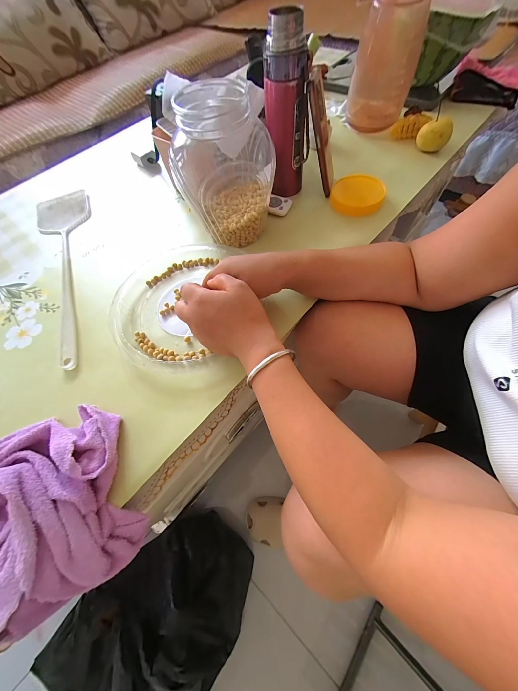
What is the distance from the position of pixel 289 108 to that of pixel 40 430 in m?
0.566

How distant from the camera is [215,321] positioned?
0.266 meters

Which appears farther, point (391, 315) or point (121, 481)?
point (391, 315)

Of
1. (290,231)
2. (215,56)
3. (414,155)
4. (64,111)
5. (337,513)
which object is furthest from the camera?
(215,56)

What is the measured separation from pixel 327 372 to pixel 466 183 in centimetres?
124.9

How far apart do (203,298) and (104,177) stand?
561mm

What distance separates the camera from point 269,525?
59.5 cm

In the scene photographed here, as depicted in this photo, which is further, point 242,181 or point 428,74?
point 428,74

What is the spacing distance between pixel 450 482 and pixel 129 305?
48.9 cm

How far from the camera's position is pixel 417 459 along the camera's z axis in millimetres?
303

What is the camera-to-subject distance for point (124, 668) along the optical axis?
409mm

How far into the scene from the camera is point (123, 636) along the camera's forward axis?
423 millimetres

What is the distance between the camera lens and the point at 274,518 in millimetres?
593

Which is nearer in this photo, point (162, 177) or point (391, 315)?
point (391, 315)

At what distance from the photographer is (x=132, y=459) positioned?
11.19 inches

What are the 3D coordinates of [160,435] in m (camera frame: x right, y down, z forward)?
(-0.120, 0.110, 0.293)

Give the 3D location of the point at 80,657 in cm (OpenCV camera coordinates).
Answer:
(-30.5, 53.6, 41.0)

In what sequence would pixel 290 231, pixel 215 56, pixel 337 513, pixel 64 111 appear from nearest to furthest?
pixel 337 513 < pixel 290 231 < pixel 64 111 < pixel 215 56

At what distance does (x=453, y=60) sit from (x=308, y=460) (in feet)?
2.972

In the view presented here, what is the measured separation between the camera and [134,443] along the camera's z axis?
292 mm

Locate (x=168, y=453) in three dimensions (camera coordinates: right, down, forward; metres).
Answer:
(-0.107, 0.128, 0.283)

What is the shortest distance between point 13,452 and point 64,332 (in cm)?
17.6

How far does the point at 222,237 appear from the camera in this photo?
407 millimetres
